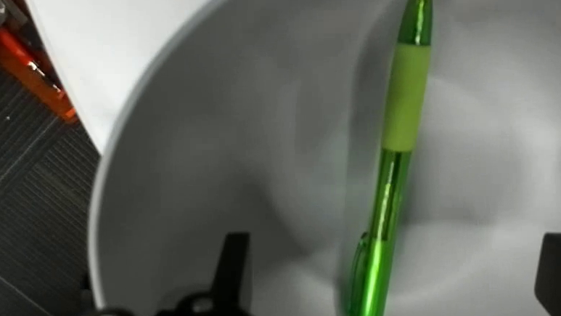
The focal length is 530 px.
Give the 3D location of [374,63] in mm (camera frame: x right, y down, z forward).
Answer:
(29, -29, 166)

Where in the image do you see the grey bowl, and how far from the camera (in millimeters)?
(231, 118), 155 millimeters

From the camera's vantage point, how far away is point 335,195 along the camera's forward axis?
185 mm

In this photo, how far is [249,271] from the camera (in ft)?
0.479

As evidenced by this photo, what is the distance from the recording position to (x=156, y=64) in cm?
11.4

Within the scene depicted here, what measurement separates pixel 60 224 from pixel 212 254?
0.945 meters

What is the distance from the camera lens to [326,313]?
189 millimetres

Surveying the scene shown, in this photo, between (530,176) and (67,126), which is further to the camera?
(67,126)

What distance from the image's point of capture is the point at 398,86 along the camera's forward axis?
0.491ft

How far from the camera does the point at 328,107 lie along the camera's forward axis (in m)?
0.171

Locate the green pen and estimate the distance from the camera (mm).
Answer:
(404, 100), 149 mm

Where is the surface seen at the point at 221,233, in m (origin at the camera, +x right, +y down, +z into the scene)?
(-0.019, 0.024, 0.167)

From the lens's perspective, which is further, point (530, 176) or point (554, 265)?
point (530, 176)

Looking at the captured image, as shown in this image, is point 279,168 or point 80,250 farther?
point 80,250

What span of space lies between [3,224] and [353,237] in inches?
39.53

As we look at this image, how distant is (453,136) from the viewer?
18.3 cm

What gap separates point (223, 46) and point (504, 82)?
9.5 centimetres

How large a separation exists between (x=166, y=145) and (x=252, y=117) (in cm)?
3.3

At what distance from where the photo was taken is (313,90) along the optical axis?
0.546 ft
